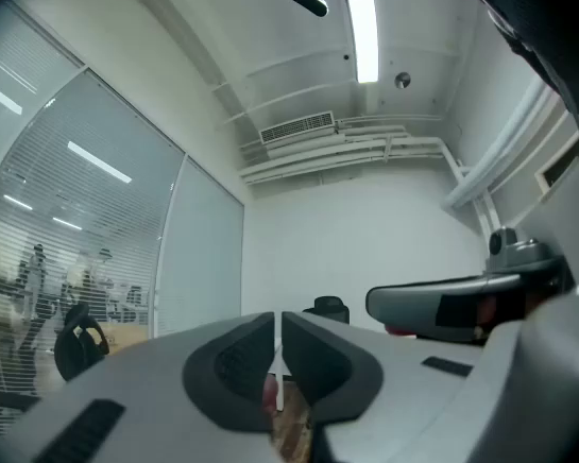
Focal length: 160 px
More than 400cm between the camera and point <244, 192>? No.
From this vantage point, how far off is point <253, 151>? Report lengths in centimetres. It's 234cm away.
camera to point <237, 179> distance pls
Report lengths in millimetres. Close to 2101mm.
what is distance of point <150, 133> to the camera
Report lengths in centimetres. Point <150, 133> sits about 84cm away.
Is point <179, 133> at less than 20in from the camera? No.
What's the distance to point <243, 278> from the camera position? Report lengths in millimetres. Its depth is about 1983mm.
